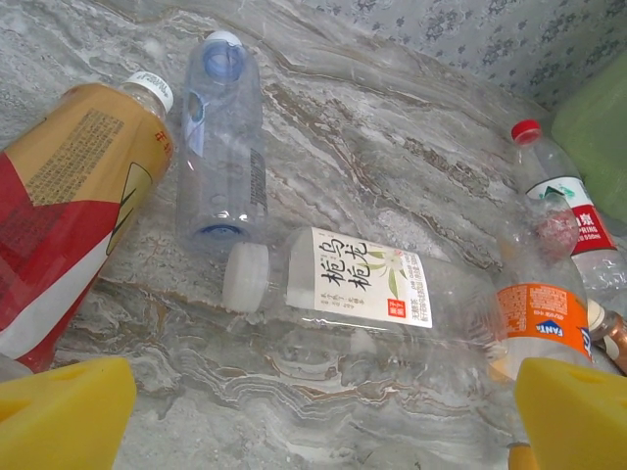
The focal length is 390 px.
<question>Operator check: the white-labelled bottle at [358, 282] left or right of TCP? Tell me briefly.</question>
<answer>Right.</answer>
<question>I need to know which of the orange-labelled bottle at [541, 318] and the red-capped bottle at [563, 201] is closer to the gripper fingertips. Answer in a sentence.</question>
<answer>That would be the orange-labelled bottle.</answer>
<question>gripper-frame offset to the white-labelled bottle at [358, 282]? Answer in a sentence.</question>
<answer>The gripper should go 2.1 cm right, 5.3 cm down and 12.7 cm forward.</answer>
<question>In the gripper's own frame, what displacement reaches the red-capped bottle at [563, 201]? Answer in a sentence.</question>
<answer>Measured from the fingertips in gripper coordinates, the red-capped bottle at [563, 201] lies 25.6 cm right, 7.0 cm down and 31.5 cm forward.</answer>
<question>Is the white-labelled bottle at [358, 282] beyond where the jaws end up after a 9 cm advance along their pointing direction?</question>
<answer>yes</answer>
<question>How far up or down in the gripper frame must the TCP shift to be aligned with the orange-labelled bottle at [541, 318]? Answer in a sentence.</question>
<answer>It's 10.0 cm down in the gripper's frame.</answer>
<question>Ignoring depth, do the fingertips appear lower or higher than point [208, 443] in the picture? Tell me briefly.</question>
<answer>The fingertips are higher in the picture.</answer>
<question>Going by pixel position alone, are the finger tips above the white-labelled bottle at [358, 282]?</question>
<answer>No.</answer>
